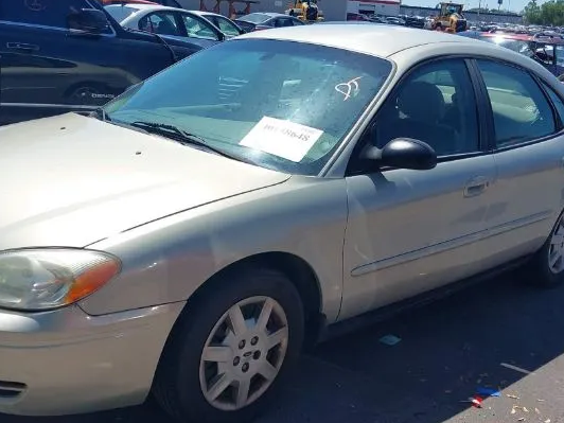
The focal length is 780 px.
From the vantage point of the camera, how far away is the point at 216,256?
287cm

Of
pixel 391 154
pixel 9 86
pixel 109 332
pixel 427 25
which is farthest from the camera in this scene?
pixel 427 25

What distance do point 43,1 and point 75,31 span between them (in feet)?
1.15

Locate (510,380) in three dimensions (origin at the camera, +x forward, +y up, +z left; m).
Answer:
(4.09, -0.87, -1.18)

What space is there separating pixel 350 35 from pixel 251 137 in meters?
0.99

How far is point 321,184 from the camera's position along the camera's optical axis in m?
3.34

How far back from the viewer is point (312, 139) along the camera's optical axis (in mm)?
3518

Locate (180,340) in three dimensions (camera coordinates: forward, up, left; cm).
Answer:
(284, -48, 37)

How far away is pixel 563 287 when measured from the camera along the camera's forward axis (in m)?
5.61

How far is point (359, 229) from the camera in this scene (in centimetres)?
347

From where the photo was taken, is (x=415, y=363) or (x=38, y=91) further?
(x=38, y=91)

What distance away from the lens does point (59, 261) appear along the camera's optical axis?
257 centimetres

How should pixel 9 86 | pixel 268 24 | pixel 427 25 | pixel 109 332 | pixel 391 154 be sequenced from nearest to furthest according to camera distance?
pixel 109 332 → pixel 391 154 → pixel 9 86 → pixel 268 24 → pixel 427 25

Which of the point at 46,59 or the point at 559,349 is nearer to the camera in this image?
the point at 559,349

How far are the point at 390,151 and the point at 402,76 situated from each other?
0.53 m

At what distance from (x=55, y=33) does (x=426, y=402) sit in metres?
4.42

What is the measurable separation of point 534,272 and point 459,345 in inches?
46.2

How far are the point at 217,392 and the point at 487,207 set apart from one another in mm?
1955

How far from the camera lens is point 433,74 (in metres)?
4.10

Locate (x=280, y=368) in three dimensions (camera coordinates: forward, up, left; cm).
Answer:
(332, -67, 1)

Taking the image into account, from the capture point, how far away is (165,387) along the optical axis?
2.91 m

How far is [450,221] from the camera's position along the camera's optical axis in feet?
13.1

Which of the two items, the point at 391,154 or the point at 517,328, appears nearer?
the point at 391,154
